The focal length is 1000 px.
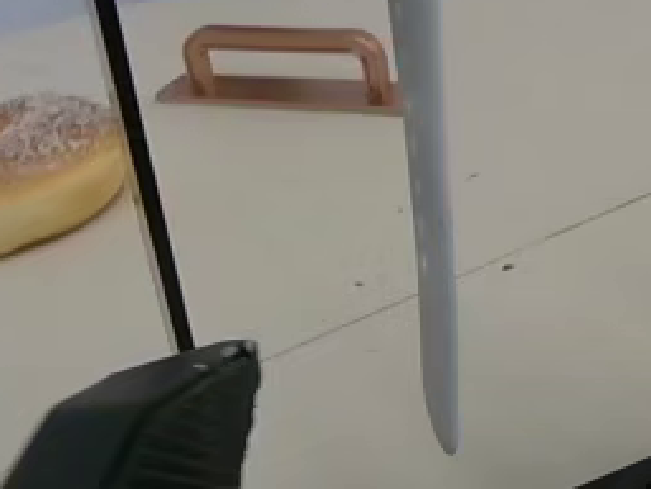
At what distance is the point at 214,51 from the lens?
0.540 metres

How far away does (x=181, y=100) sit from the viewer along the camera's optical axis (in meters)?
0.500

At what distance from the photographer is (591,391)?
0.890 feet

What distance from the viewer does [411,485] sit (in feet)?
0.837

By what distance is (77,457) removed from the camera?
0.240 ft

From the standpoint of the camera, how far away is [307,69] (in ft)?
1.650

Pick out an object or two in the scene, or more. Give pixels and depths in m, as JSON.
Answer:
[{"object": "white strap", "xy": [421, 62], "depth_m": 0.129}]

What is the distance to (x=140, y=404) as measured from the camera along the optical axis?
8.0cm

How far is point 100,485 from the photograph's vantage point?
0.230ft

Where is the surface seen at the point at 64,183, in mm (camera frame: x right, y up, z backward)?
(-97, 23, -398)
